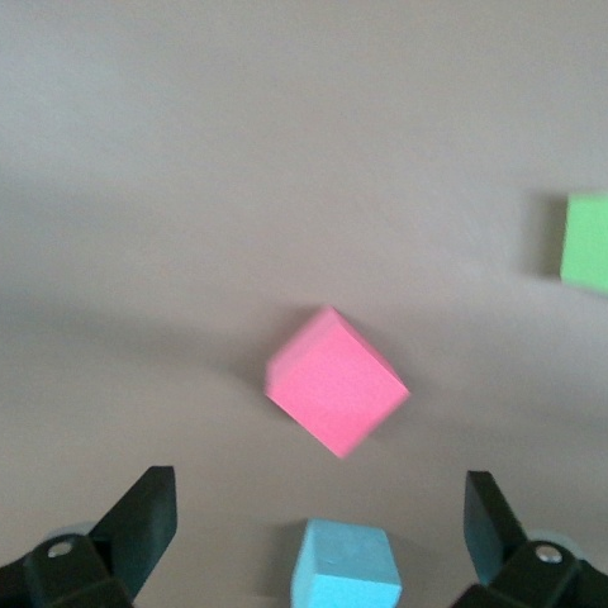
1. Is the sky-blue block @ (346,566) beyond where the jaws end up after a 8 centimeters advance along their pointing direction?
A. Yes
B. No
A.
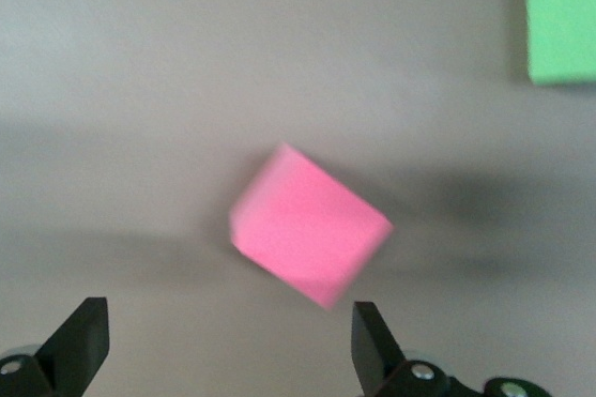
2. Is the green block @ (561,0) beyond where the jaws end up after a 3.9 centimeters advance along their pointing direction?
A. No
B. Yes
B.
